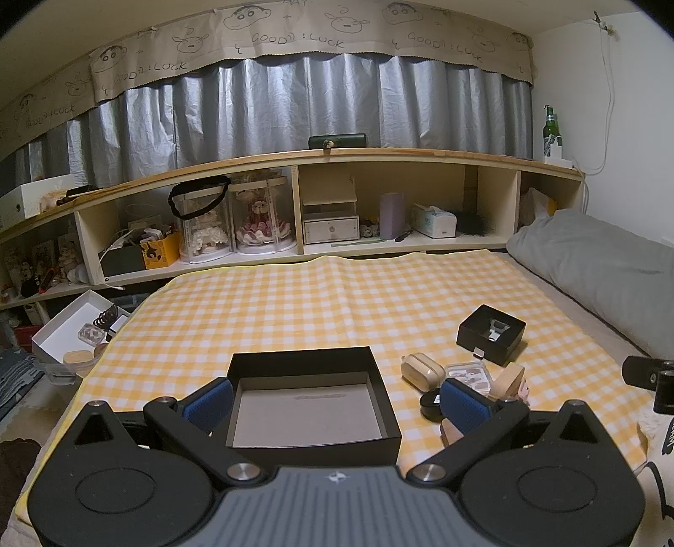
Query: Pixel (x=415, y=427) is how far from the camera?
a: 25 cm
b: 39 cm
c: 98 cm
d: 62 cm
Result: b
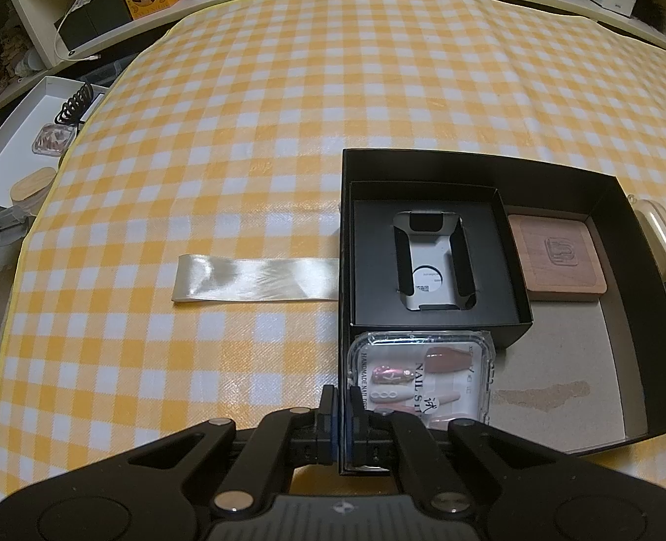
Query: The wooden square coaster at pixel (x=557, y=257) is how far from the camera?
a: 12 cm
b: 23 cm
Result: b
